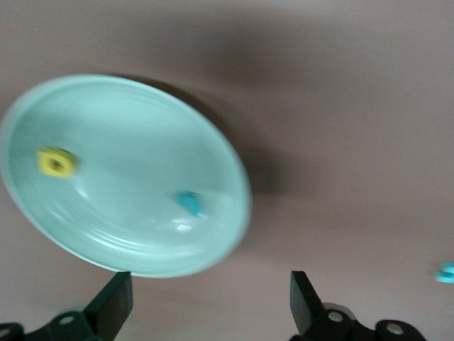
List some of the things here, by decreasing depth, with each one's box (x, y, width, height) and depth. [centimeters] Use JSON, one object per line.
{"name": "light green plate", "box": [0, 75, 251, 202], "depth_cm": 24.7}
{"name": "blue plastic piece", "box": [177, 191, 24, 26], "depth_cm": 24.5}
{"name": "yellow plastic piece", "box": [37, 148, 39, 30], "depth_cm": 23.1}

